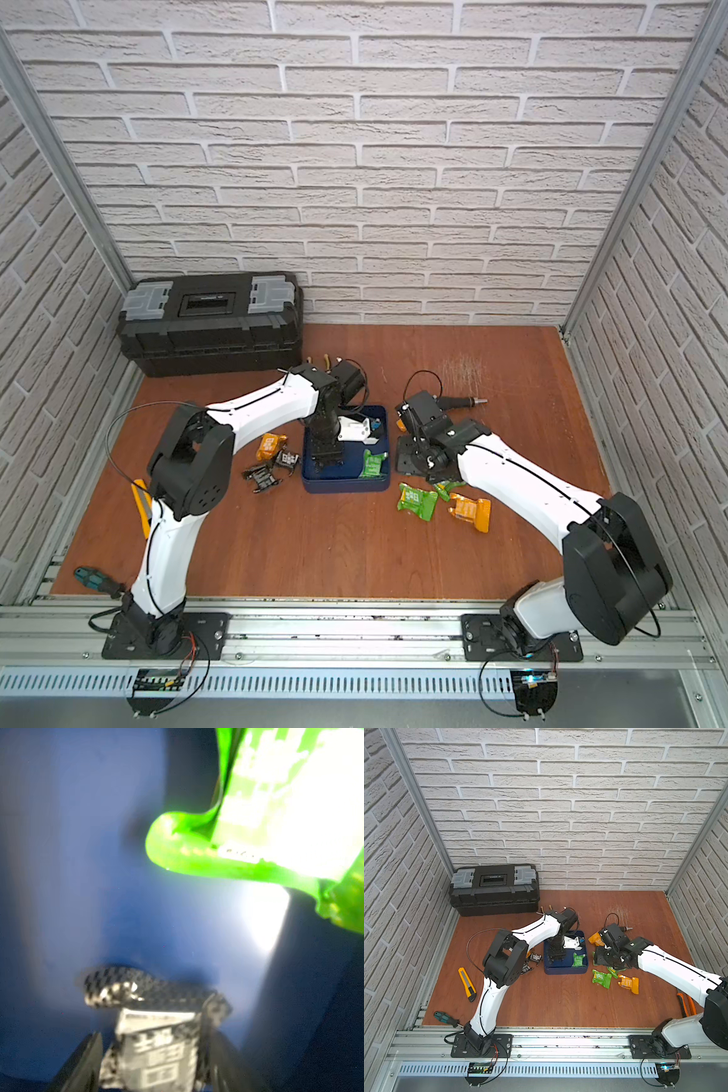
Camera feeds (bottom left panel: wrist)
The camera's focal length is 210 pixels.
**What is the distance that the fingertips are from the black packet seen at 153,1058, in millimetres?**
8

